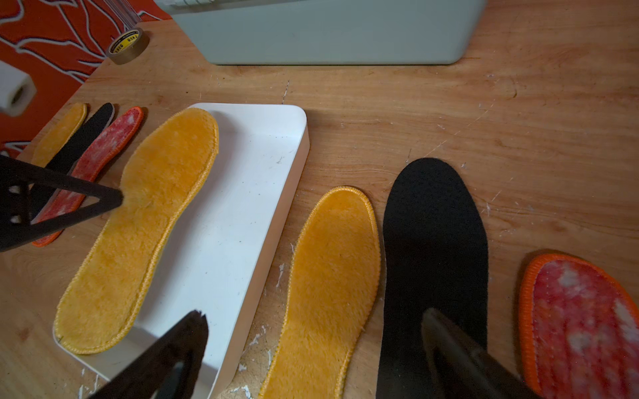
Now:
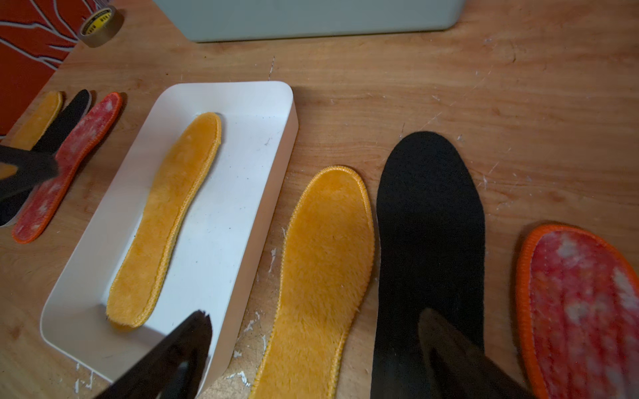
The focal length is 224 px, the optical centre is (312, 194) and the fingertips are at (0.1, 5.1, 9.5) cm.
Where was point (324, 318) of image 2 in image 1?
[330, 335]
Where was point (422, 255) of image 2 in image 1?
[426, 277]
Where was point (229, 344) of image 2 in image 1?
[235, 357]
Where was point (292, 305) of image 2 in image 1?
[298, 321]
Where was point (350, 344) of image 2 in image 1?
[355, 364]
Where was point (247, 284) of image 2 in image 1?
[255, 297]
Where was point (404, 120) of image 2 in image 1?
[411, 146]
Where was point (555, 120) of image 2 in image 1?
[555, 153]
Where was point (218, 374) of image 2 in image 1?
[223, 387]
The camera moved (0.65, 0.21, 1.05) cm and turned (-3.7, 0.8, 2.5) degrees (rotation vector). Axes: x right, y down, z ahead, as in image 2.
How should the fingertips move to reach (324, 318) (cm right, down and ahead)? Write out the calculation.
Match in image 1: (330, 335)
Lens distortion: small
Corrected for the turn = (330, 335) rotated by (3.7, -0.8, -2.5) degrees = (332, 315)
Parallax in x = 332 - 324 = 8 px, too small to triangulate
Estimated depth ≈ 18.1 cm
Right of the camera ≈ 1.0 cm
Down from the camera ≈ 9.3 cm
From the fingertips = (right, down, depth) - fingertips = (1.0, 9.3, 18.1) - (0.1, 5.1, 9.5) = (0.9, 4.2, 8.6) cm
Is that point where the fingertips would close? no
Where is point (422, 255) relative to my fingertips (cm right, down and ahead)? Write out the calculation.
Match in image 1: (426, 277)
Lens distortion: small
Corrected for the turn = (426, 277) rotated by (3.7, -0.8, -2.5) degrees = (423, 256)
Parallax in x = 423 - 422 = 1 px, too small to triangulate
Estimated depth ≈ 17.8 cm
Right of the camera ≈ 8.7 cm
Down from the camera ≈ 4.6 cm
From the fingertips = (right, down, depth) - fingertips = (8.7, 4.6, 17.8) - (0.1, 5.1, 9.5) = (8.6, -0.5, 8.3) cm
Is that point where the fingertips would close? no
